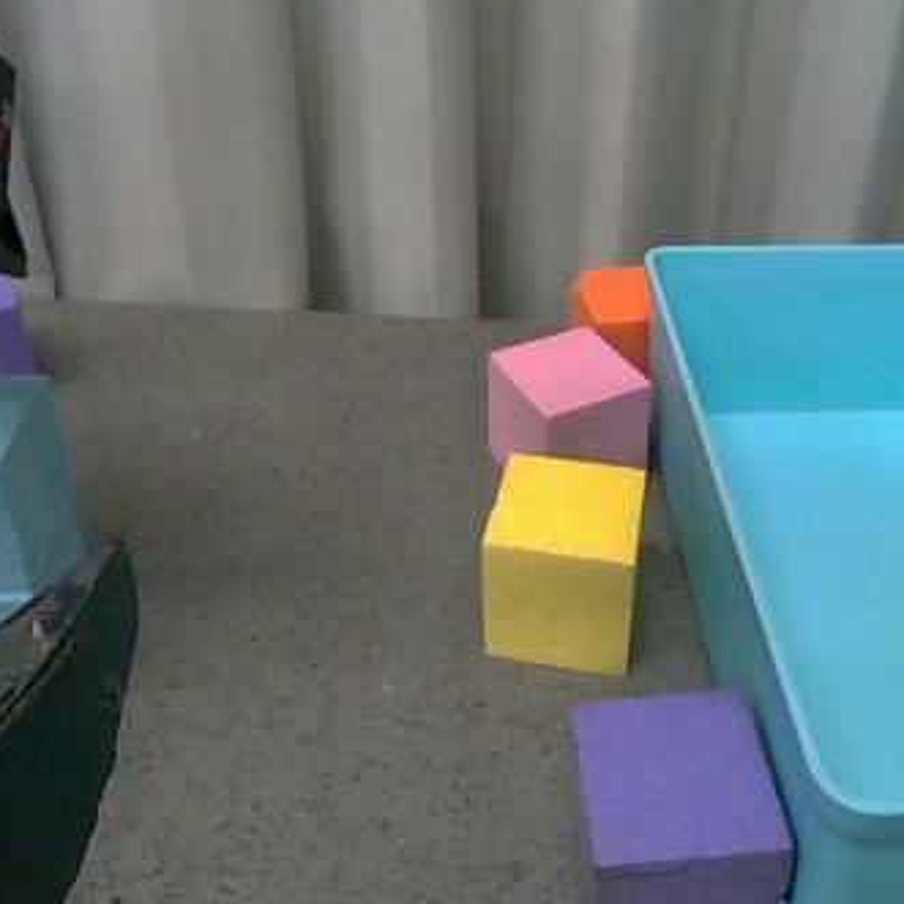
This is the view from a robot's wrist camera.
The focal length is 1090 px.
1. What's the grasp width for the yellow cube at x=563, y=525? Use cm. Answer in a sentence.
Measured across, the yellow cube at x=563, y=525 comes to 5.7 cm.
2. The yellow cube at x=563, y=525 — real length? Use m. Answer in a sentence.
End to end, the yellow cube at x=563, y=525 spans about 0.082 m.
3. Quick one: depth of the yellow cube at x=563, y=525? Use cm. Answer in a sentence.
From the lens, the yellow cube at x=563, y=525 is about 42.6 cm away.
